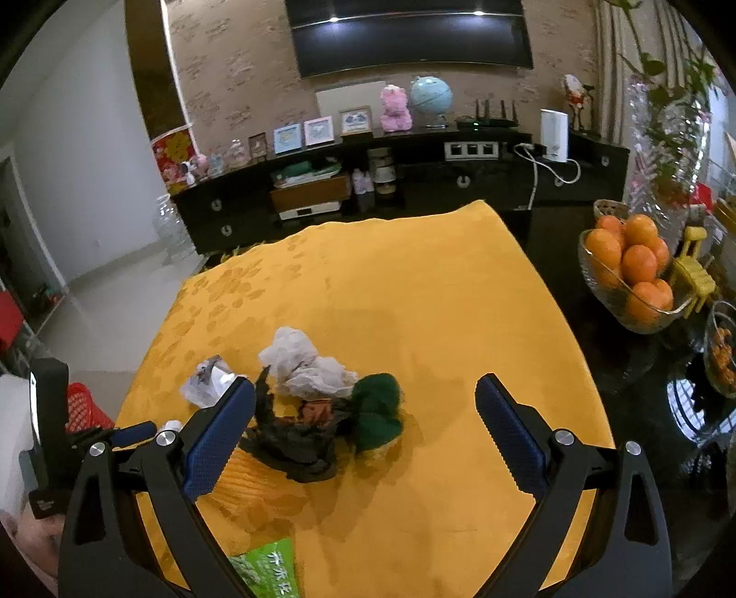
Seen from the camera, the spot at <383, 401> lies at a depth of 18.9 cm.
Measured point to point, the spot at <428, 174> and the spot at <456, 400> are 102.0 cm apart.
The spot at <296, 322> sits 31.8 cm from the camera.
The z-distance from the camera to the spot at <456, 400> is 21.4 cm.
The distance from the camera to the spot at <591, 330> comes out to 23.5 cm.
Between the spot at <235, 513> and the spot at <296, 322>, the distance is 21.4 cm.
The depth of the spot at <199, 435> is 6.8 cm.
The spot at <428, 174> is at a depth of 103.0 cm.
